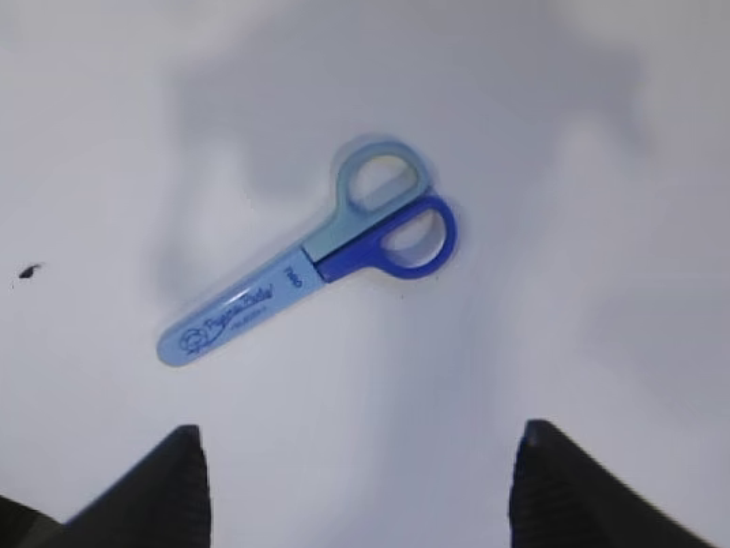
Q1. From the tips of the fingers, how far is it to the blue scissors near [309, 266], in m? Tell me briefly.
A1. From the end effector fingertips to the blue scissors near [309, 266] it is 0.131 m.

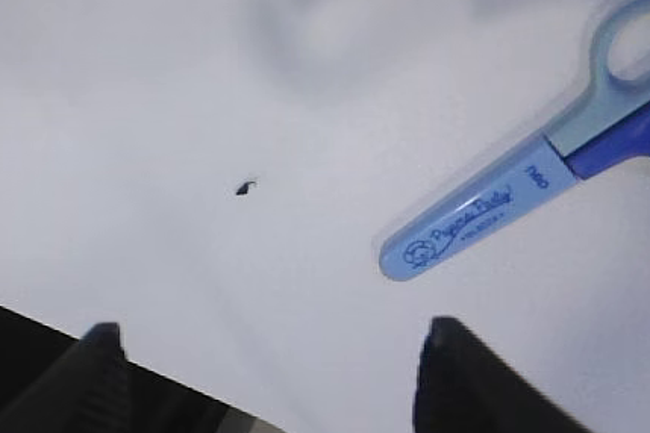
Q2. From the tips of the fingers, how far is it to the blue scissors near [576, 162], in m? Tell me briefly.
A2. From the end effector fingertips to the blue scissors near [576, 162] it is 0.140 m.

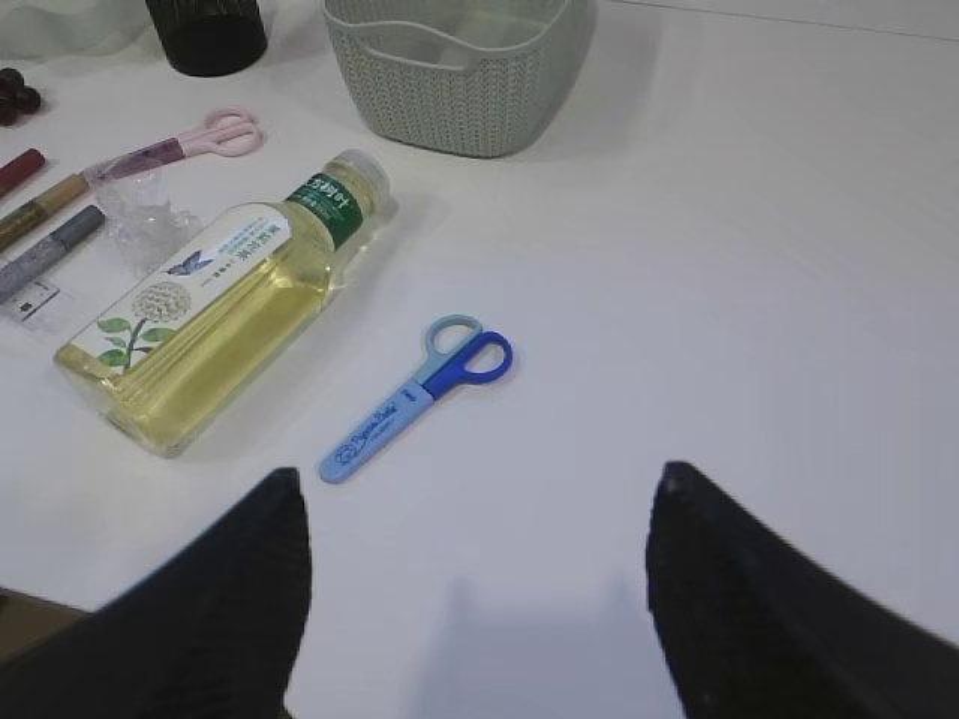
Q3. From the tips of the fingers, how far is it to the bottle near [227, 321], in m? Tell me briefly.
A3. From the end effector fingertips to the bottle near [227, 321] it is 0.281 m.

